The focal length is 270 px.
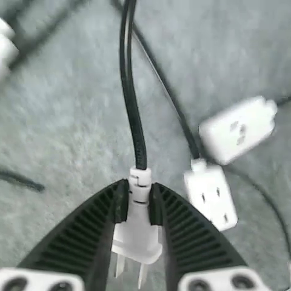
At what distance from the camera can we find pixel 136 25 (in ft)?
0.64

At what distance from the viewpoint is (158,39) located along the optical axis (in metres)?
0.20

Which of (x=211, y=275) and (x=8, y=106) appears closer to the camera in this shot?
(x=211, y=275)

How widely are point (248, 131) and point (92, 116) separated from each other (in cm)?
11.5

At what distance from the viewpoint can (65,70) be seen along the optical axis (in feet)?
0.65

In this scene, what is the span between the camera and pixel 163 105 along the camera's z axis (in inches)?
8.21

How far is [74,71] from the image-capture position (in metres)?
0.20

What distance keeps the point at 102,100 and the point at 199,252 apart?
144mm

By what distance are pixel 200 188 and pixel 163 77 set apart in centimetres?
8.7

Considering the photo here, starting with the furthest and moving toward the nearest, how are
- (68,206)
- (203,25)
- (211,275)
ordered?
1. (68,206)
2. (203,25)
3. (211,275)

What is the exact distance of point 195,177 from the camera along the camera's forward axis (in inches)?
8.07

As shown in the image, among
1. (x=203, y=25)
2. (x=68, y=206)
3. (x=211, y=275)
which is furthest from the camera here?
(x=68, y=206)

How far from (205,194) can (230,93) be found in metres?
0.08

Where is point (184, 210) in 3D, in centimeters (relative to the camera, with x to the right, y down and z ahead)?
(1.6, 2.6, 11.0)

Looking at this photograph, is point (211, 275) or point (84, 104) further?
point (84, 104)

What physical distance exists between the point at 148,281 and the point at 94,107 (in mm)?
154

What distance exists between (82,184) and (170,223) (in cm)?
12.9

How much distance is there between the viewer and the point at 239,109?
19.4 centimetres

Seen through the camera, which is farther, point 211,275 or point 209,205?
point 209,205

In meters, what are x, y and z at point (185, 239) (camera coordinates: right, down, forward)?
(0.014, 0.032, 0.092)

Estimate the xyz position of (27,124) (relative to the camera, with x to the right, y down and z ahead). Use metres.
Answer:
(-0.086, -0.015, 0.204)

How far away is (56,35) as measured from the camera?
0.19 meters

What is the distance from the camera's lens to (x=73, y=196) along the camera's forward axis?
218mm
